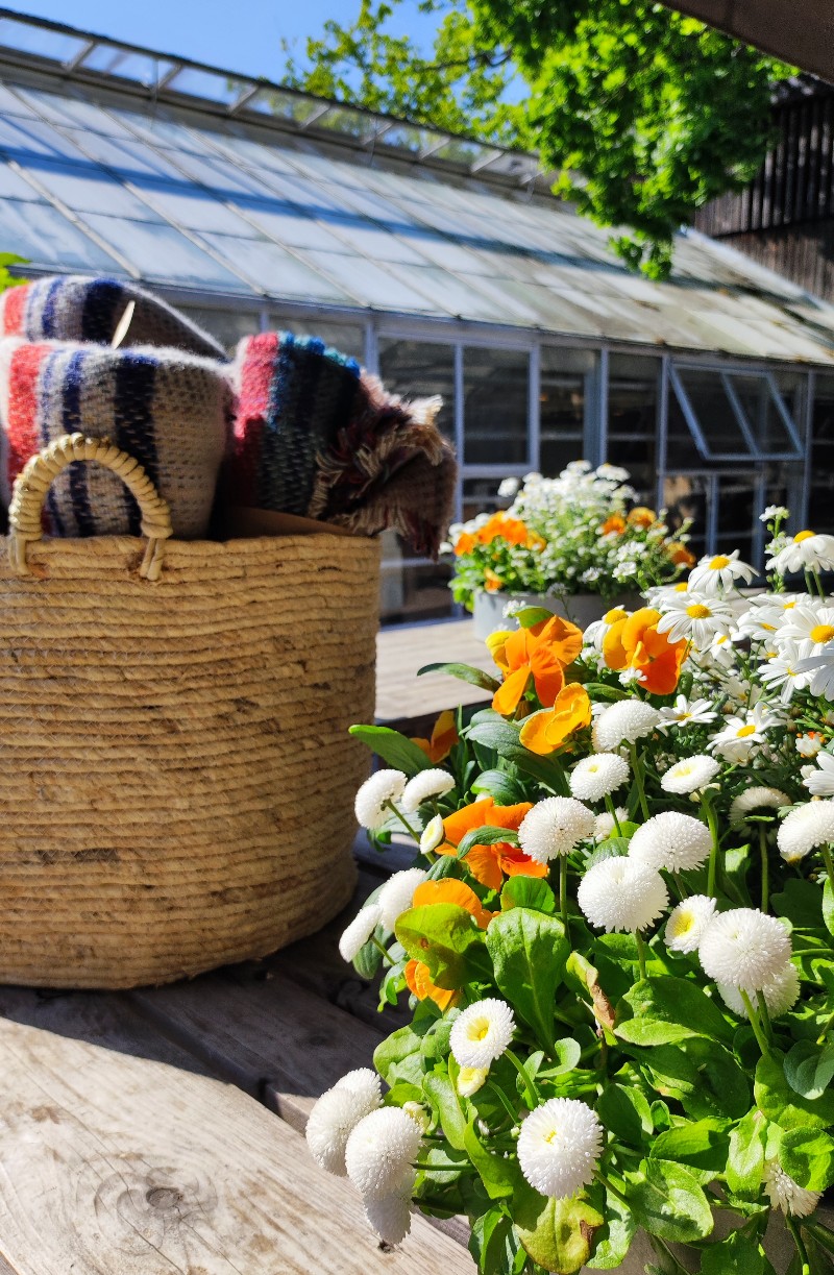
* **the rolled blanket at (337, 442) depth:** 1.3m
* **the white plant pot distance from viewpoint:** 2.1m
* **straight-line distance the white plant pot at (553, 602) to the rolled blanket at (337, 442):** 0.8m
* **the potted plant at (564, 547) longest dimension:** 0.4m
